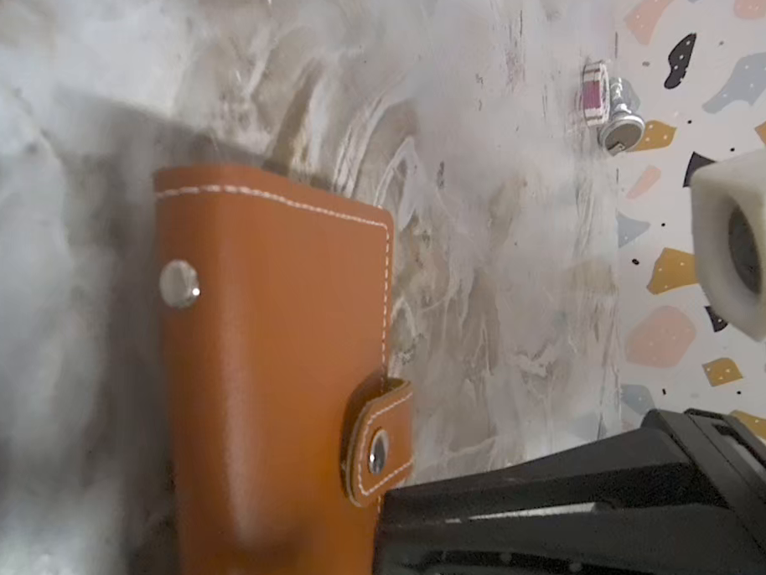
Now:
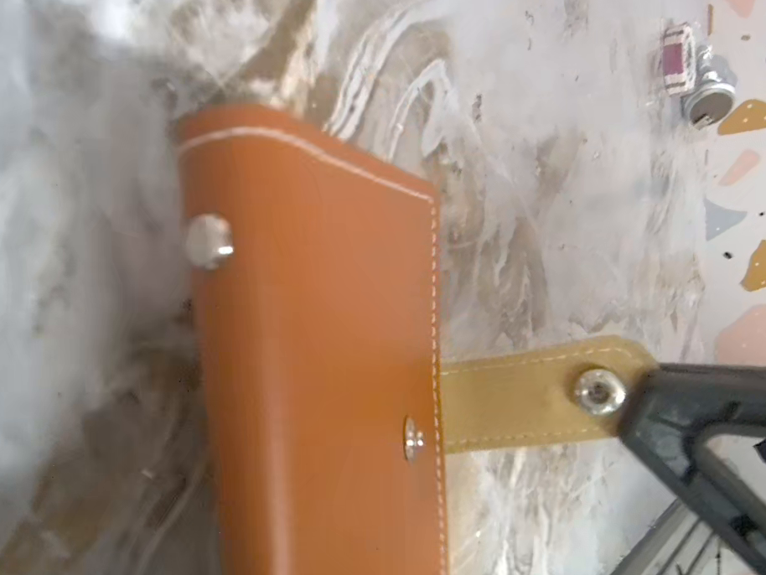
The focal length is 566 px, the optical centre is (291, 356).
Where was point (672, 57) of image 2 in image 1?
[590, 93]
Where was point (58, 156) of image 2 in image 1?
[96, 309]
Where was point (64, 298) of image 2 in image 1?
[107, 447]
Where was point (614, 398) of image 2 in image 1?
moved
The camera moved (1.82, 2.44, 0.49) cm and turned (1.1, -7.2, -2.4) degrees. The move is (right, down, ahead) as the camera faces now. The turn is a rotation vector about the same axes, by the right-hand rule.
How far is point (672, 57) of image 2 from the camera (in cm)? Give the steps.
In image 1: (590, 93)
Lens distortion: small, but non-square pixels can throw off triangulation
Estimated depth ≈ 35.2 cm
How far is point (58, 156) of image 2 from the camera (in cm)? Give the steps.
In image 1: (96, 309)
Lens distortion: small, but non-square pixels can throw off triangulation
Estimated depth ≈ 9.3 cm
